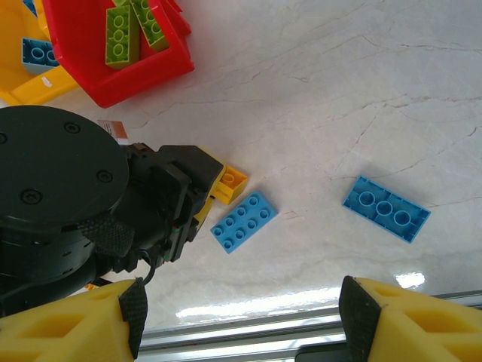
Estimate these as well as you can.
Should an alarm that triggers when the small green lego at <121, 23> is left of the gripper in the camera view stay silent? no
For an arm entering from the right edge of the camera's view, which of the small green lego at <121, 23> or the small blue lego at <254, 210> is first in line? the small blue lego
